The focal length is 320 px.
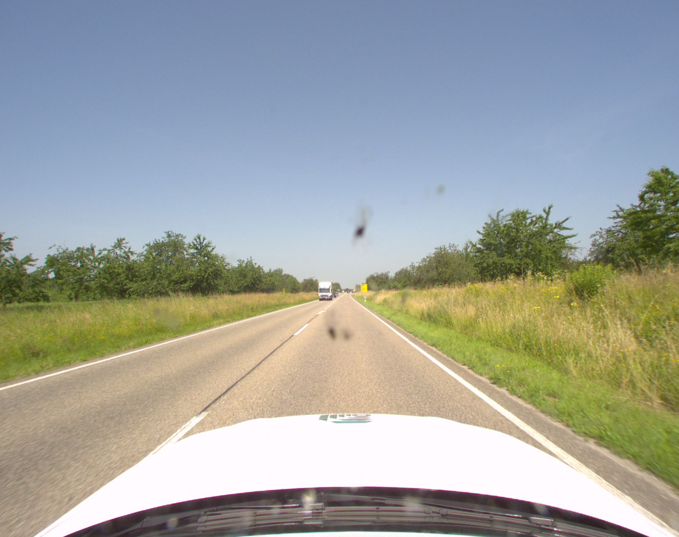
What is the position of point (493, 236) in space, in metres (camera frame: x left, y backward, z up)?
(-13.04, -27.33, 2.57)

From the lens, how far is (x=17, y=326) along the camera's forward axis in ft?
31.3

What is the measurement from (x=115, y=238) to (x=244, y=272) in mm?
27705

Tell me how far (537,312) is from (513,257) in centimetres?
2166

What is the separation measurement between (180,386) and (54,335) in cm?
779

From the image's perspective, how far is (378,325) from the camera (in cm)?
1448

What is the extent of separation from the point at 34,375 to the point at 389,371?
700cm

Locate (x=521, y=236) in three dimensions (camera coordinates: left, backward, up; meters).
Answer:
(-15.23, -26.93, 2.53)

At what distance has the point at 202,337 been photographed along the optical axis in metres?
11.4

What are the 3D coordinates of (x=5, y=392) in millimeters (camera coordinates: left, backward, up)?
(5323, -4951, -1964)

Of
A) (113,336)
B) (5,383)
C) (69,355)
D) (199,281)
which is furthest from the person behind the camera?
(199,281)

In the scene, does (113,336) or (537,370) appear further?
(113,336)

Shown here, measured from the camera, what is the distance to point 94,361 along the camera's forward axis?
732 centimetres

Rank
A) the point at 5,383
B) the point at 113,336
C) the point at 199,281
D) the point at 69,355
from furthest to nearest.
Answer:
the point at 199,281, the point at 113,336, the point at 69,355, the point at 5,383

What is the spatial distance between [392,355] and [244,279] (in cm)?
5711

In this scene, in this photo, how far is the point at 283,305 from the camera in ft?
109

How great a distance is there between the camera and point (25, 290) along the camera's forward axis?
17187 mm

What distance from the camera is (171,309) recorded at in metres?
15.4

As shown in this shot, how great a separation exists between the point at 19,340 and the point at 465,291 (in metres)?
17.6

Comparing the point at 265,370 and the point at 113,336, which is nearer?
the point at 265,370

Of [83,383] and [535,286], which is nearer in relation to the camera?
[83,383]

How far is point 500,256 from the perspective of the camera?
92.4ft

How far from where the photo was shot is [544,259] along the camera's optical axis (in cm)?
2528
